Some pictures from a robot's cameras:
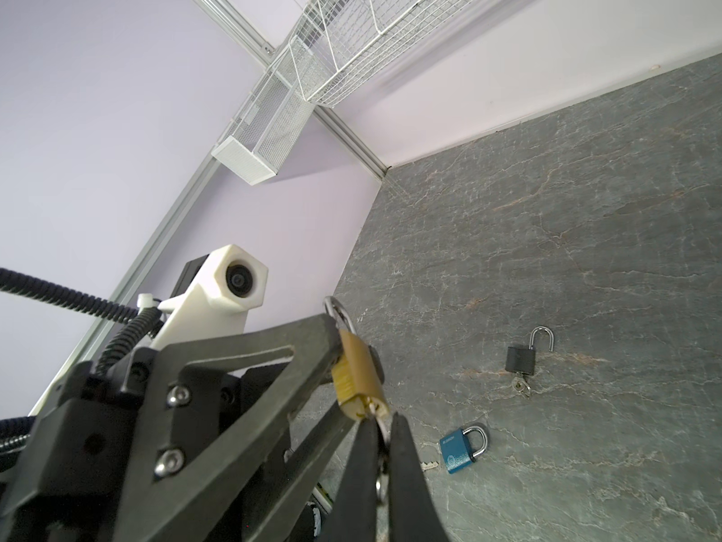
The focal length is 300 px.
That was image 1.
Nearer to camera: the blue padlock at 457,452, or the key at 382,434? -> key
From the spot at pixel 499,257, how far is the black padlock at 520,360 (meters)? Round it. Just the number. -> 0.16
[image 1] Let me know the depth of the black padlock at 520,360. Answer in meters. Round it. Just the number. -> 0.37
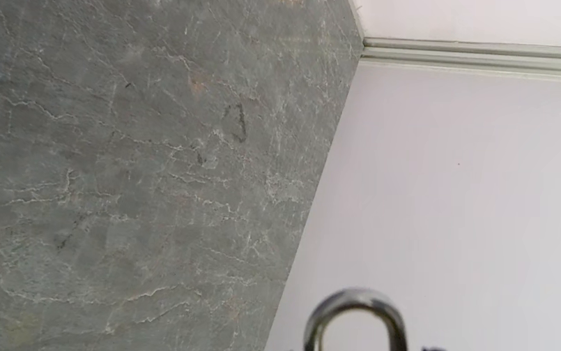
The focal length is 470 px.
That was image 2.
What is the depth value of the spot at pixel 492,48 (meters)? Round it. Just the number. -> 0.73
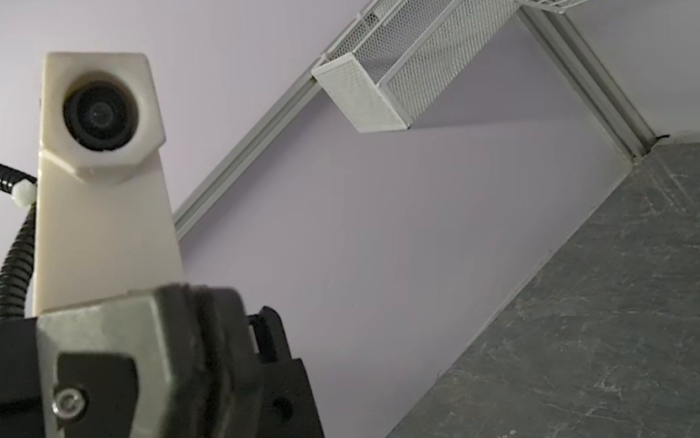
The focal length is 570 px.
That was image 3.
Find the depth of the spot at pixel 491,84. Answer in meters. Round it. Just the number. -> 0.85
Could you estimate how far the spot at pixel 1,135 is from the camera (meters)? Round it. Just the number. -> 0.64
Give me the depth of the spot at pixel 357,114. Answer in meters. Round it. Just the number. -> 0.72
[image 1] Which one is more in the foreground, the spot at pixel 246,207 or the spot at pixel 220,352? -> spot at pixel 220,352
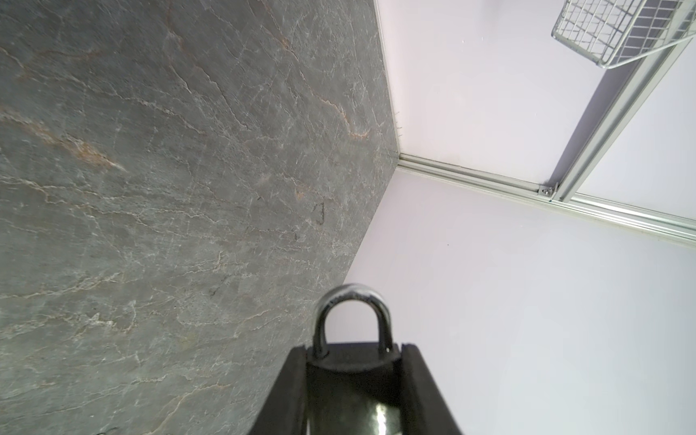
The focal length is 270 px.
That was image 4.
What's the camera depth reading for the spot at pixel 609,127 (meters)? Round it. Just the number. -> 0.43
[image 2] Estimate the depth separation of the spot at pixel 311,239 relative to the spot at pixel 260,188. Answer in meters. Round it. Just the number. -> 0.13
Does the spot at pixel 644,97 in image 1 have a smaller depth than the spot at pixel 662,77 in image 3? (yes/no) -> Yes.
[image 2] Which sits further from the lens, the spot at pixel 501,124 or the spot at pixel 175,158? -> spot at pixel 501,124
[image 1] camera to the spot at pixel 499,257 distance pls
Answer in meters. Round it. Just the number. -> 0.47
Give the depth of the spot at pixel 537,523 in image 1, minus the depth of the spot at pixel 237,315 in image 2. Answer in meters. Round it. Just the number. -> -0.27
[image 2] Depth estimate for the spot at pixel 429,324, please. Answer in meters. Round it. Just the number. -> 0.63
